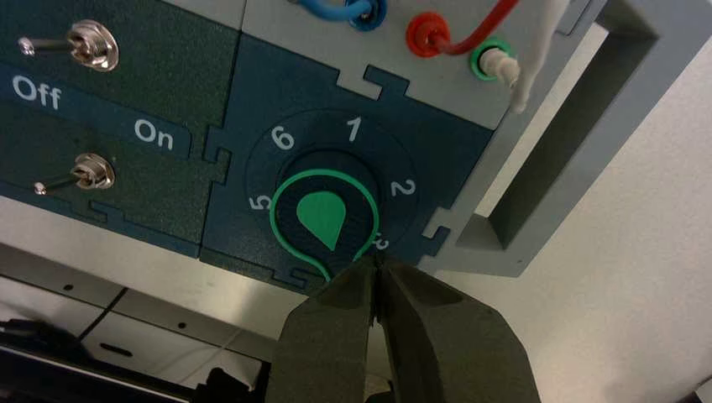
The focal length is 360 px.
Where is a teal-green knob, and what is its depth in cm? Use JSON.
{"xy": [323, 218], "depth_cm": 13.1}
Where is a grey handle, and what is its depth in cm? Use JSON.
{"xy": [588, 151], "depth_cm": 13.3}
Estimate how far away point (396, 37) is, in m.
0.119
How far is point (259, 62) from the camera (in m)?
0.126
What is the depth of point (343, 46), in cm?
12.2
